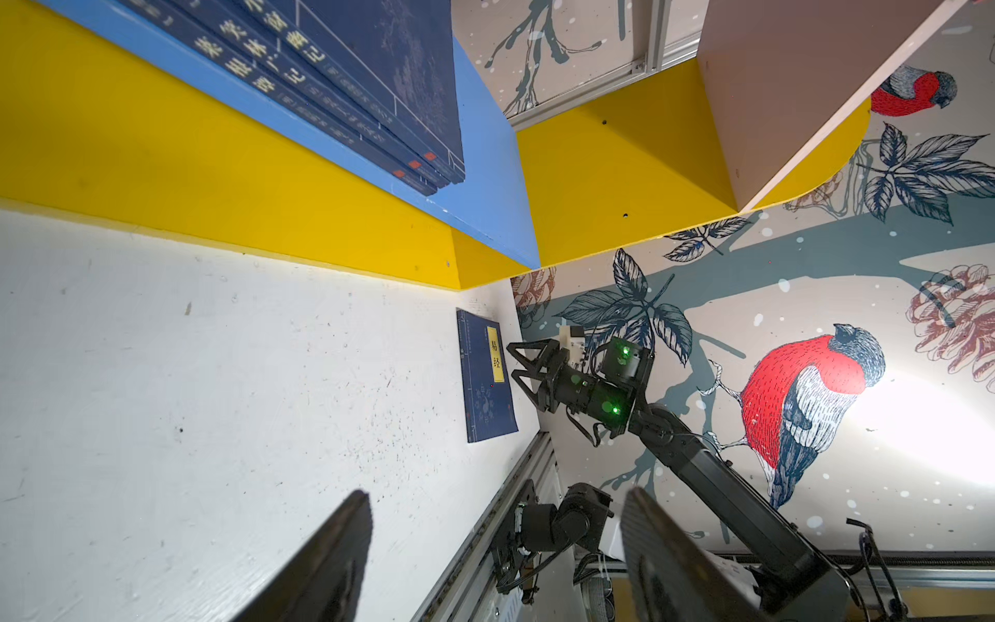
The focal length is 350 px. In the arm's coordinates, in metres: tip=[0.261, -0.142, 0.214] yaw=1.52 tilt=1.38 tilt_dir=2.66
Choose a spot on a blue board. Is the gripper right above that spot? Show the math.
Blue board: pixel (482, 206)
Where the gripper would land: (93, 541)
Error right in the picture ≈ 0.094 m
Error up in the picture ≈ 0.247 m
Picture right, in the arm's axes = (cos(yaw), sin(yaw)) = (cos(1.52), sin(1.52)) = (0.051, 0.999)
Picture up, in the arm's axes = (-sin(yaw), cos(yaw)) = (-0.999, 0.051)
Move = error right × picture right + error up × picture up = 0.094 × (0.051, 0.999) + 0.247 × (-0.999, 0.051) = (-0.242, 0.107) m
Target = tip + move = (0.261, -0.142) + (-0.242, 0.107) = (0.019, -0.035) m
Length of the move = √((-0.242)² + 0.107²) = 0.265 m
Lined up (within 0.02 m)? 0.265 ≥ 0.02, so no
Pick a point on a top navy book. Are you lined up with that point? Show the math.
Top navy book: pixel (378, 46)
Where the gripper would land: (93, 541)
Error right in the picture ≈ -0.061 m (measured in the arm's xy plane; from this camera angle, the point appears right of the landing spot)
Error up in the picture ≈ 0.158 m
Picture right, in the arm's axes = (cos(yaw), sin(yaw)) = (cos(1.52), sin(1.52)) = (0.051, 0.999)
Picture up, in the arm's axes = (-sin(yaw), cos(yaw)) = (-0.999, 0.051)
Move = error right × picture right + error up × picture up = -0.061 × (0.051, 0.999) + 0.158 × (-0.999, 0.051) = (-0.161, -0.053) m
Target = tip + move = (0.261, -0.142) + (-0.161, -0.053) = (0.100, -0.195) m
Length of the move = √((-0.161)² + (-0.053)²) = 0.169 m
Lined up (within 0.02 m)? 0.169 ≥ 0.02, so no
